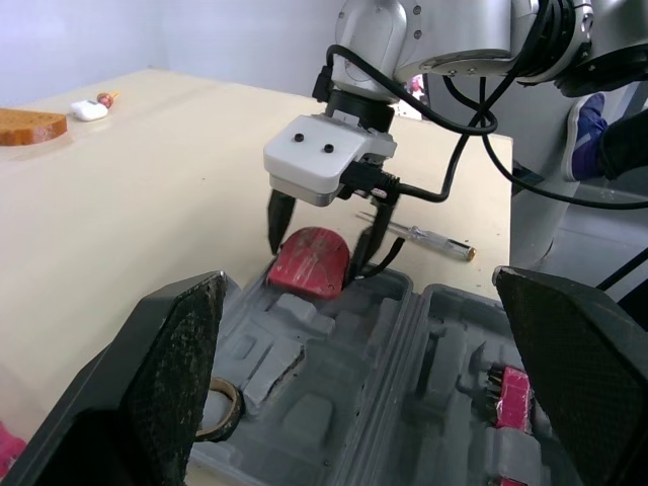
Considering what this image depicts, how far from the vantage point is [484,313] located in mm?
310

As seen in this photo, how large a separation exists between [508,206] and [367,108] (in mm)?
279

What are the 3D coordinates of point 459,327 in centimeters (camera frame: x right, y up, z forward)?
(9.9, -6.5, 30.2)

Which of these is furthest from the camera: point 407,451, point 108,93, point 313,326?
point 108,93

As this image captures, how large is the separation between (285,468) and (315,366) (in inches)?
2.75

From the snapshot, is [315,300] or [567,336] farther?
[315,300]

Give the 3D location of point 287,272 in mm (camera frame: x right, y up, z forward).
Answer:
(-33, -25, 327)

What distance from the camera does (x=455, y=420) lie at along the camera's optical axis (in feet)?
0.788

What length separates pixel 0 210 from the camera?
16.79 inches

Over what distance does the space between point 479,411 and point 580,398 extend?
196 millimetres

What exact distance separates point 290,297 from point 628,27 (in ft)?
0.940

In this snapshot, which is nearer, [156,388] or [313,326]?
[156,388]

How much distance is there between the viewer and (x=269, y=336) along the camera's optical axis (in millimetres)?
288

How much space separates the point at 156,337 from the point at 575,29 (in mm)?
308

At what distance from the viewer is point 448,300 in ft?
1.057

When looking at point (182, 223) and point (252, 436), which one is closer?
point (252, 436)

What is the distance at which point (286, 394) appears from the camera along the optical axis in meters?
0.251

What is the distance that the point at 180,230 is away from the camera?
407 mm

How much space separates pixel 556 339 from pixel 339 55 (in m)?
0.235

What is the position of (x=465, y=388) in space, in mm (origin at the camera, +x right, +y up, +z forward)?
(89, -95, 258)

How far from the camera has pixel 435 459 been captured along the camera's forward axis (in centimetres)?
22.2

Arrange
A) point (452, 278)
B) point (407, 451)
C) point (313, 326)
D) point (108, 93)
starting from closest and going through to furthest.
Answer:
1. point (407, 451)
2. point (313, 326)
3. point (452, 278)
4. point (108, 93)

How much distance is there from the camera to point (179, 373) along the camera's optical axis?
0.234 feet
